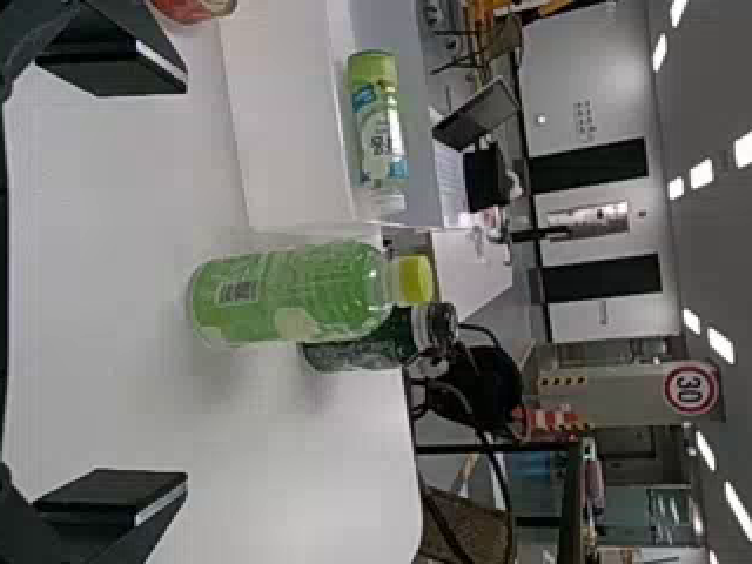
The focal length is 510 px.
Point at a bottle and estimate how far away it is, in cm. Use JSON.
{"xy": [311, 294], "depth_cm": 29.9}
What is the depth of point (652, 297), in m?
8.355
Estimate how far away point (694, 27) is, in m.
6.077
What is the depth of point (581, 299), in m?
8.674
